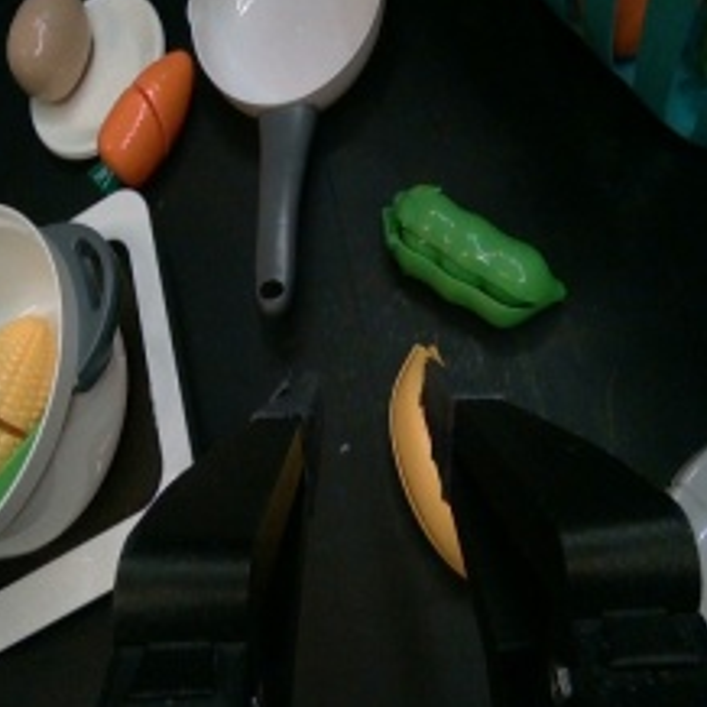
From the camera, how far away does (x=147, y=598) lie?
7.0cm

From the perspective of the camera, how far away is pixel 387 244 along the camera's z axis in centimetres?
25.8

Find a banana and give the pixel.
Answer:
(423, 452)

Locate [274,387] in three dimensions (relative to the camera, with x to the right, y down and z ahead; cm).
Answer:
(-4.2, 1.3, 26.9)

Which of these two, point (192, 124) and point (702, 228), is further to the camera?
point (192, 124)

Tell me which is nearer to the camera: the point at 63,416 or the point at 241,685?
the point at 241,685

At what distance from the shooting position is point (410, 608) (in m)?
0.229

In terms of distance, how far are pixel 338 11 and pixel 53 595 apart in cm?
28.1

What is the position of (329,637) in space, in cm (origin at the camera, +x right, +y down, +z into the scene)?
(-1.1, 9.6, 23.3)

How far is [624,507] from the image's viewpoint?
7.6cm

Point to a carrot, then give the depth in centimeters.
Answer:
(144,111), 29.4 centimeters

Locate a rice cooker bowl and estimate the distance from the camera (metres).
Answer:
[40,283], 0.242 metres

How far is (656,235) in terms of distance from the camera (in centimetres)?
24.7

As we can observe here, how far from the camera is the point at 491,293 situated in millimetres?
238

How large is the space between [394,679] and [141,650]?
176 millimetres

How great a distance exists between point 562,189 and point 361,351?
122mm

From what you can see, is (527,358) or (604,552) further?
(527,358)

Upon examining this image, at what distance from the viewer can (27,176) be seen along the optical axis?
1.113 ft

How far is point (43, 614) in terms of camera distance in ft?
0.774

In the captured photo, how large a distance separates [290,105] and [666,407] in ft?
0.716

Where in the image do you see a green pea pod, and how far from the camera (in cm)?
(468,251), 23.7 cm
